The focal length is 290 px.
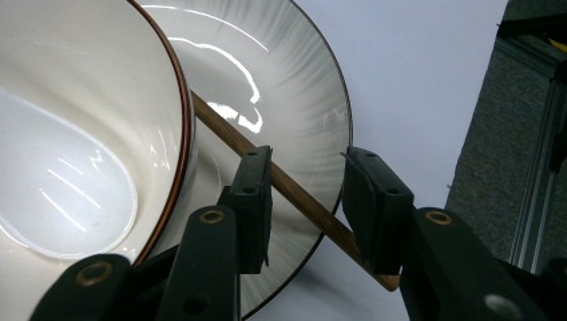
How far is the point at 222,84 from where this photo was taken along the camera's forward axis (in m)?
0.15

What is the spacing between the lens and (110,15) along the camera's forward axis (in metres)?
0.10

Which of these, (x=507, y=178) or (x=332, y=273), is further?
(x=507, y=178)

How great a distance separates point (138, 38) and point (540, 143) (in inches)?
46.45

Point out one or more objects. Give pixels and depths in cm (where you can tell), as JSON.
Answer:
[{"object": "bowl", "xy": [80, 134]}, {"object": "plate", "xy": [288, 100], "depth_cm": 14.8}]

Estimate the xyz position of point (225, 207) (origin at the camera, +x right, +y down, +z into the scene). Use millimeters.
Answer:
(-14, 12, 71)

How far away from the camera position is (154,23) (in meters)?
0.08

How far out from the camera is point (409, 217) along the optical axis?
0.07 m

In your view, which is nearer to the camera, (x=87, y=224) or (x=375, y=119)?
(x=87, y=224)

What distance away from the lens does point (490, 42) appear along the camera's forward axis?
18.8cm

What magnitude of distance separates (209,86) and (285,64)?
1.60 inches

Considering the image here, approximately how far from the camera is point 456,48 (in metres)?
0.18

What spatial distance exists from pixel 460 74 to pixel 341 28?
0.08 meters

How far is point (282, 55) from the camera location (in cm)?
14.8

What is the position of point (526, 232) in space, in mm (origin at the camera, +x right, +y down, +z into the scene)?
(701, 207, 831)

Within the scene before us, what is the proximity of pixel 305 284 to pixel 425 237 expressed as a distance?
94 millimetres

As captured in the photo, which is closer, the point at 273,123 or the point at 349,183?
the point at 349,183

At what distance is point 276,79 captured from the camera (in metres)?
0.15
